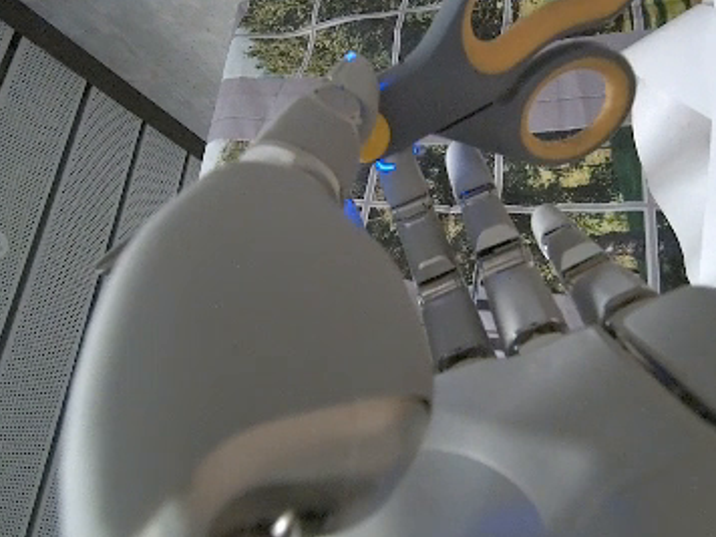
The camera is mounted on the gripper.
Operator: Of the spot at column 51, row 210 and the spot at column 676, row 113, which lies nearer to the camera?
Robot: the spot at column 676, row 113
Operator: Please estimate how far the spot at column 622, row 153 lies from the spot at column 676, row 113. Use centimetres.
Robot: 16 centimetres
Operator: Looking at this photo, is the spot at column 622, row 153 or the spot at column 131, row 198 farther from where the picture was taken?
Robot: the spot at column 131, row 198
